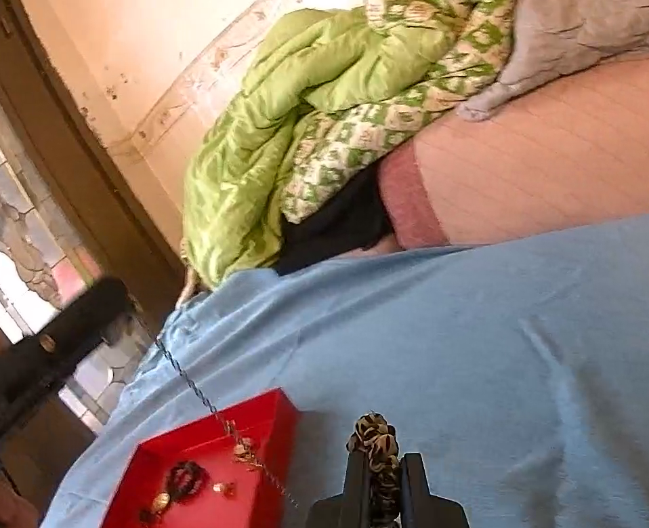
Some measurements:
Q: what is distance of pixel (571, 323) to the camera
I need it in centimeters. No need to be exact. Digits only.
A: 31
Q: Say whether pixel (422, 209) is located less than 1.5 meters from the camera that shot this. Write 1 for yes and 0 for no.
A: 1
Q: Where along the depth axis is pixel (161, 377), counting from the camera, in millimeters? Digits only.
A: 696
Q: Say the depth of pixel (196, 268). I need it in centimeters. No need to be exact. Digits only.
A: 91
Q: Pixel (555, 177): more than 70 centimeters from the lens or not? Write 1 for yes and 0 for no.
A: 0
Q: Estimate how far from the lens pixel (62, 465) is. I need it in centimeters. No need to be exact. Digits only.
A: 88
